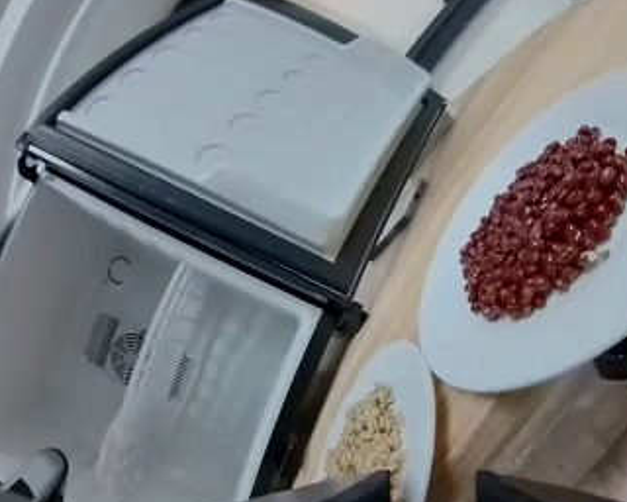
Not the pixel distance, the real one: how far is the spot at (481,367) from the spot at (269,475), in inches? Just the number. 13.0
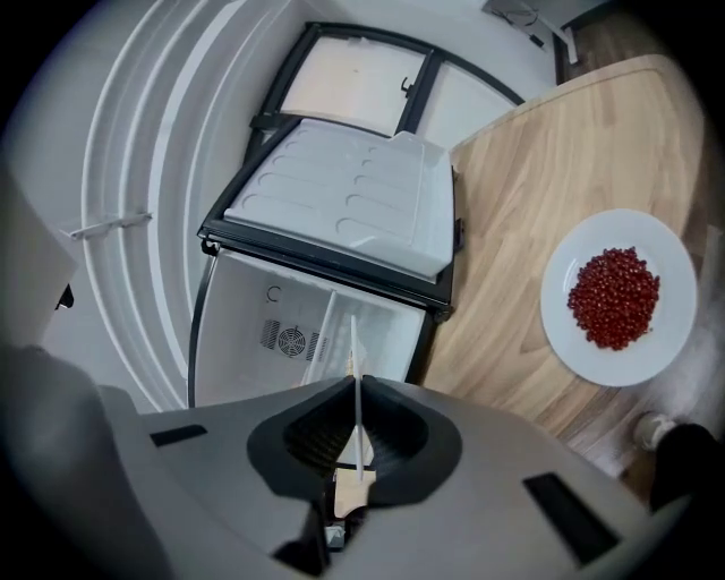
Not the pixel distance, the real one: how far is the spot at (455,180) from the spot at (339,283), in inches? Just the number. 17.7
